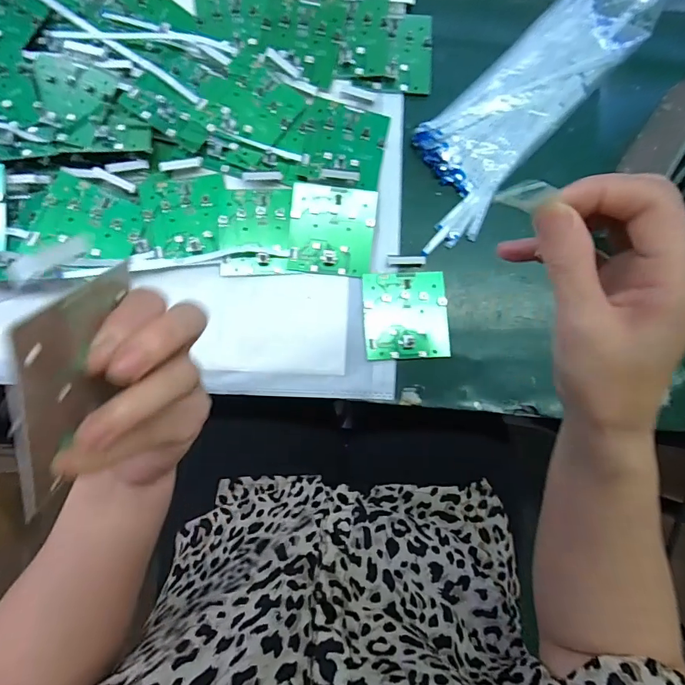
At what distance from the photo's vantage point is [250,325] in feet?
1.34

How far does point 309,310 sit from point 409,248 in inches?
4.33

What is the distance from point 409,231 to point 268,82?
188mm

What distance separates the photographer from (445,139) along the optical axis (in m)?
0.41

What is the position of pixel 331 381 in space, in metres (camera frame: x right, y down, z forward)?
(-0.010, 0.035, 0.406)

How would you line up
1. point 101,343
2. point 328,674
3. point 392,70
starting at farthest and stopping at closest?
point 392,70
point 328,674
point 101,343

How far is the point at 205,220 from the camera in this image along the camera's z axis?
1.349 ft

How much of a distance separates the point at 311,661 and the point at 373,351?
0.768ft

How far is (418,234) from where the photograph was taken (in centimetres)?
42.1

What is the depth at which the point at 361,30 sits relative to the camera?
0.43m

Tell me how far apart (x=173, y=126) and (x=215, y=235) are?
0.10 metres

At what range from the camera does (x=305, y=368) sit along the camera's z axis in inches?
16.04

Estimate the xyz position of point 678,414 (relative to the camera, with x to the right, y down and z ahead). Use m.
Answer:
(0.313, 0.067, 0.418)

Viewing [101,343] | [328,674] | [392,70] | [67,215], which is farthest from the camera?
[392,70]

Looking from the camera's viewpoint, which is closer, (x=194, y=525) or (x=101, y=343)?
(x=101, y=343)

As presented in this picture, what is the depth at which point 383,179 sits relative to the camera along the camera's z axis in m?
0.42

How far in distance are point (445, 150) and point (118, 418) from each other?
0.36 metres

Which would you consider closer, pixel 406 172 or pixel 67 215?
pixel 67 215

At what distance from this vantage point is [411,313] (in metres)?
0.41

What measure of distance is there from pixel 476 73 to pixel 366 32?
0.11 metres

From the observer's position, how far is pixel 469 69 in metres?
0.45

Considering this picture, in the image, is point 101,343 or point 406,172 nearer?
point 101,343

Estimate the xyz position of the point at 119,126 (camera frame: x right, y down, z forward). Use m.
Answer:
(-0.196, -0.189, 0.394)
